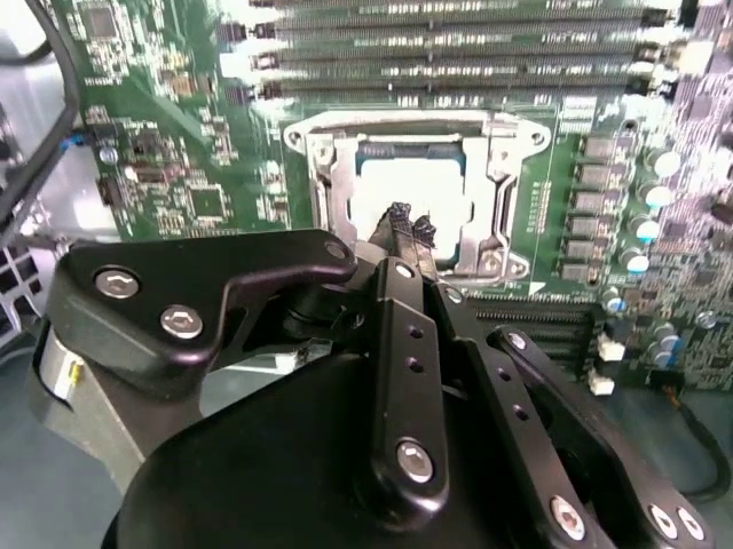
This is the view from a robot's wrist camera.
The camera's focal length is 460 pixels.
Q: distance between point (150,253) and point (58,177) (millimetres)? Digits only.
191
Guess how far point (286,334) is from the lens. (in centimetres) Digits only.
10.7
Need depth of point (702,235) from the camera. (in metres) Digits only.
0.178
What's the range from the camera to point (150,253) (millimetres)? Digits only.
82
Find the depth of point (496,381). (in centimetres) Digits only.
8.9
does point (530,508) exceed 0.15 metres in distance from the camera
No.
